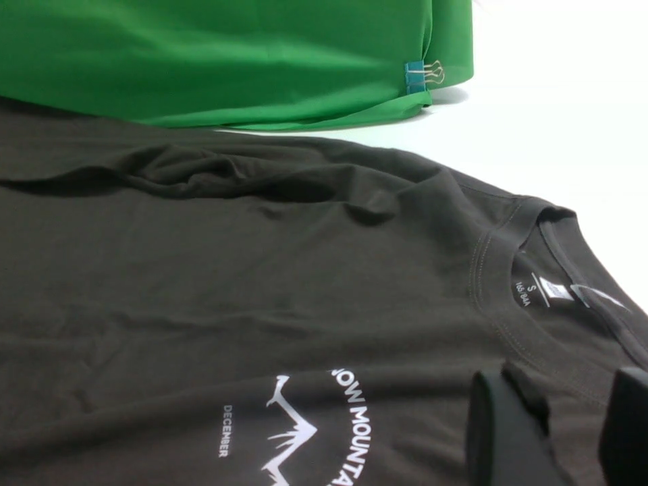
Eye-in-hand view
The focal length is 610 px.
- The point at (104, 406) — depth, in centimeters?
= 30.7
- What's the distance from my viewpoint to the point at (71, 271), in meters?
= 0.404
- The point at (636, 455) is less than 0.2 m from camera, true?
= Yes.
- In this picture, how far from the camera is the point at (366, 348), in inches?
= 13.2
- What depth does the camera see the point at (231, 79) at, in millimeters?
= 629
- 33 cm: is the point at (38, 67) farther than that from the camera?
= Yes.
